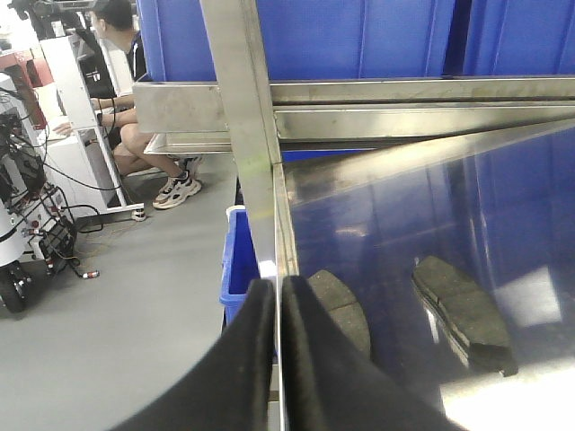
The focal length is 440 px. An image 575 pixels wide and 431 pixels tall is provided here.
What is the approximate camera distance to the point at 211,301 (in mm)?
1670

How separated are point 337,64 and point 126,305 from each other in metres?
1.386

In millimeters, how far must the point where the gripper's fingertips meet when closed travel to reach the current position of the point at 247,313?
25

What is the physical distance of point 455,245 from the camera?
0.413 meters

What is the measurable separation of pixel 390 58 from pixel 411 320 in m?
0.443

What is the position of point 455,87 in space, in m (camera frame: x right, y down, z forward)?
(0.254, -0.159, 0.640)

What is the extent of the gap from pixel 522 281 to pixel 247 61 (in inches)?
15.33

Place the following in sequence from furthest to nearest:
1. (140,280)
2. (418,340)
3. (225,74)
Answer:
(140,280) → (225,74) → (418,340)

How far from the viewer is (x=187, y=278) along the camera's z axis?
1.827 m

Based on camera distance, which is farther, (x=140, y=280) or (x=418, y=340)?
(x=140, y=280)

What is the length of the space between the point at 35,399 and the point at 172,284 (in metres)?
0.605

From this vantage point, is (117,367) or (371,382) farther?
(117,367)

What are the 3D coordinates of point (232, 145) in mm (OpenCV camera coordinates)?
(-65, -76, 643)

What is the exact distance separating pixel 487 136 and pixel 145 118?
494mm

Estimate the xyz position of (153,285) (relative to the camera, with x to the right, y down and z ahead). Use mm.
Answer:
(-503, 357, 1807)

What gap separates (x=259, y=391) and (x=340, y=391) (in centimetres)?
1.2

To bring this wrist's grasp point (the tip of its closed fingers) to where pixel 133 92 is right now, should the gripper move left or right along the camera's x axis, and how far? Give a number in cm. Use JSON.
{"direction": "left", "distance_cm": 20.9}

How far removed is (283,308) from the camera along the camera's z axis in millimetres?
112

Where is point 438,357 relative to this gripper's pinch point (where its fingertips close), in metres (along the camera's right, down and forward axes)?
(0.111, 0.080, 0.188)

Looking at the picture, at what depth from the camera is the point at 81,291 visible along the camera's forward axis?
1835 mm

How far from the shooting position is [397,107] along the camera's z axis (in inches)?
25.12

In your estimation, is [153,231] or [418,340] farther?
[153,231]

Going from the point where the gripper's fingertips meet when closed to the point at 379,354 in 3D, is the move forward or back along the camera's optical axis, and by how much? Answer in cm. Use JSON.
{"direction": "forward", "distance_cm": 19.6}

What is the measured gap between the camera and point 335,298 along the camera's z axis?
34.3 cm

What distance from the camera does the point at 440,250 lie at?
409 mm

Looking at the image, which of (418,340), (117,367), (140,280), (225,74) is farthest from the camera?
(140,280)

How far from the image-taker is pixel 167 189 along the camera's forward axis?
269.8cm
